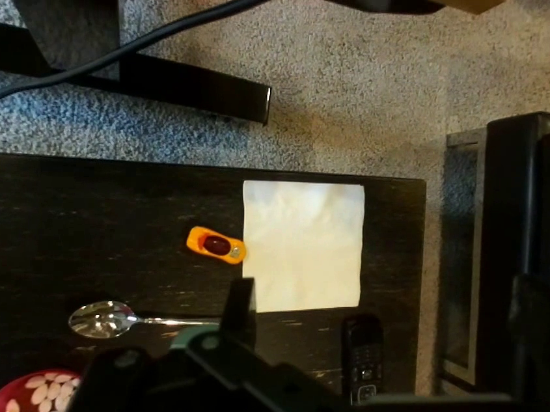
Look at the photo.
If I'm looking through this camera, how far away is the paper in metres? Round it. 0.62 m
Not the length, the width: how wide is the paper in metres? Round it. 0.16 m
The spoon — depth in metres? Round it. 0.54 m
